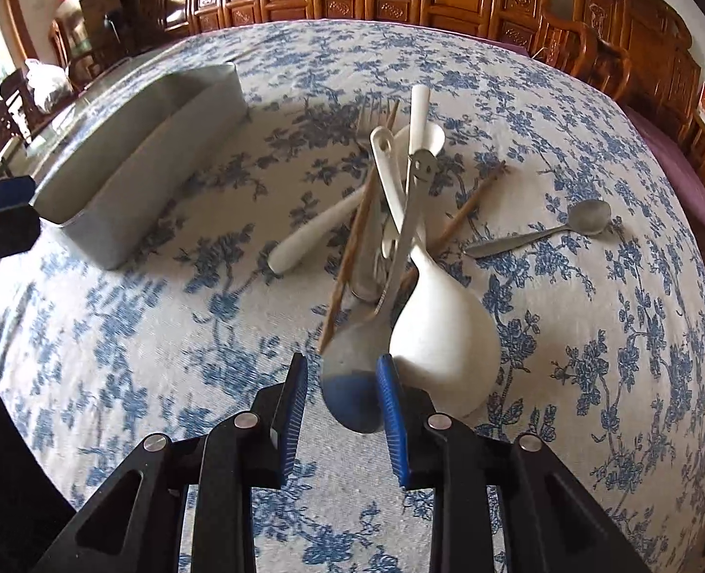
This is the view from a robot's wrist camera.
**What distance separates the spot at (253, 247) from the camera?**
171 millimetres

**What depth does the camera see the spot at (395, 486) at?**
110 millimetres

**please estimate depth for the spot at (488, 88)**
286 millimetres

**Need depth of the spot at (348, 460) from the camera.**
116 millimetres

